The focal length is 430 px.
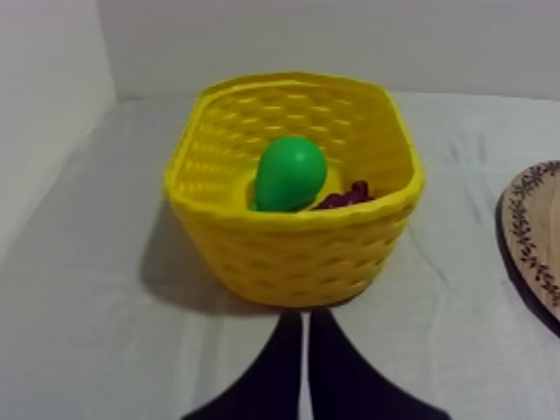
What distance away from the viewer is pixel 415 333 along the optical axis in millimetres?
314

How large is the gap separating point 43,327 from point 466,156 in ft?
1.634

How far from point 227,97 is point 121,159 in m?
0.199

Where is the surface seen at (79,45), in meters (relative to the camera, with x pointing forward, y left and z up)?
(0.561, 0.299, 0.245)

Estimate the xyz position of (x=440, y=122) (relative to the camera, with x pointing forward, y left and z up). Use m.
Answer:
(0.561, -0.222, 0.122)

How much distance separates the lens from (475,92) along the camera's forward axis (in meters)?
0.635

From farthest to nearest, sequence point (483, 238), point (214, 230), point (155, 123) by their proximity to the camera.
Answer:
point (155, 123), point (483, 238), point (214, 230)

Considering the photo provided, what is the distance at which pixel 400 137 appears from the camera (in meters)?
0.343

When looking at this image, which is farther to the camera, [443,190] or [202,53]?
[202,53]

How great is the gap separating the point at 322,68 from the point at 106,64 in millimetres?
355

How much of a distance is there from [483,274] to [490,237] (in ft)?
0.171

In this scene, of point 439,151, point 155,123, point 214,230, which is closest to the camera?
point 214,230

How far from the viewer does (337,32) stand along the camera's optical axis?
0.608 m

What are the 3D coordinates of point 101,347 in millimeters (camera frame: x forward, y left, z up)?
(320, 147, -112)

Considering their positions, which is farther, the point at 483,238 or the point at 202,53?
the point at 202,53

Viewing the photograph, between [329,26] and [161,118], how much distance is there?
286 mm

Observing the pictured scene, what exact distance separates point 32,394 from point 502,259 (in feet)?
1.389

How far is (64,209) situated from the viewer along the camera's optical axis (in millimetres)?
470

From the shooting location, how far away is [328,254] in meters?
0.288

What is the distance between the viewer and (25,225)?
0.450 metres

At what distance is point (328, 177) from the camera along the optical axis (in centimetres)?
46.4

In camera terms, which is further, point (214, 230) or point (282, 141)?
point (282, 141)

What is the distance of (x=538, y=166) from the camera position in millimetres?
451
